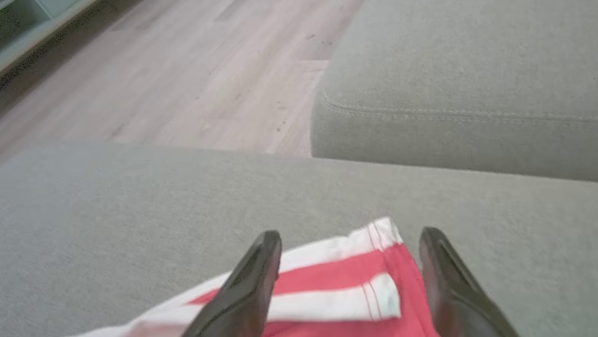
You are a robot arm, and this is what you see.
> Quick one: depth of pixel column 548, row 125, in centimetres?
~30.8 centimetres
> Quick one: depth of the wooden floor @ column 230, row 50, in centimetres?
~144.4 centimetres
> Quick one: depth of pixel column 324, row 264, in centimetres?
~20.9 centimetres
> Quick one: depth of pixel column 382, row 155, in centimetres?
~40.7 centimetres
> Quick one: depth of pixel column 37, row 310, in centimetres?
~28.0 centimetres
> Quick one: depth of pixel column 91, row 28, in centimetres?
~221.0 centimetres
